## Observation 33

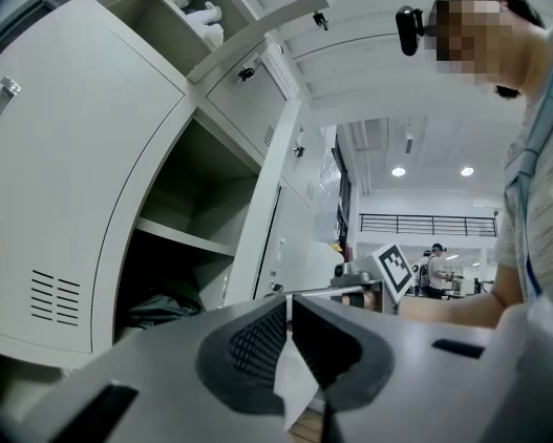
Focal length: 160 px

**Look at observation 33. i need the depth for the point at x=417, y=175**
14.0 ft

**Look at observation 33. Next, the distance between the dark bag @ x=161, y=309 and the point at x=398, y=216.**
22.5 ft

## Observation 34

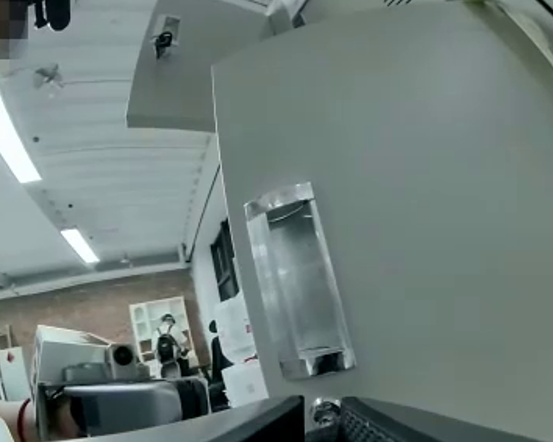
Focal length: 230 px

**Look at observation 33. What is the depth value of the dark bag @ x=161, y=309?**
0.8 ft

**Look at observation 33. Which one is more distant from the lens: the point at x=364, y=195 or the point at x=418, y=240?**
The point at x=364, y=195

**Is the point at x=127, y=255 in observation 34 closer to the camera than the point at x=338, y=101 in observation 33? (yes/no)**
No

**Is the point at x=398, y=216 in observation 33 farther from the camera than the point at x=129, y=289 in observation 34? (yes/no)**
Yes

